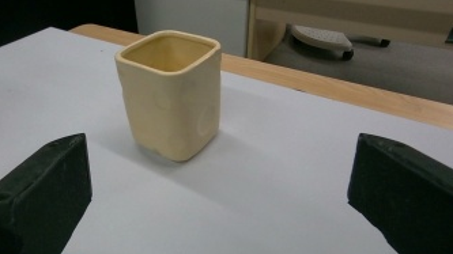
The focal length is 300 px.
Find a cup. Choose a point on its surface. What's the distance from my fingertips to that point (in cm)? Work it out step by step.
Where the fingertips would meet: at (216, 144), depth: about 11.2 cm
Cup: at (170, 63), depth: about 33.0 cm
Ahead = object depth - fingertip depth = 33.0 - 11.2 = 21.8 cm
Right of the fingertips: about -3.3 cm
Down from the fingertips: about -7.8 cm
Total distance = sqrt(ahead^2 + right^2 + down^2) = sqrt(21.8^2 + (-3.3)^2 + (-7.8)^2) = 23.4 cm
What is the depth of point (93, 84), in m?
0.449
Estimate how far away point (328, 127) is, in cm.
34.5
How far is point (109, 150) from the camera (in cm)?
33.1
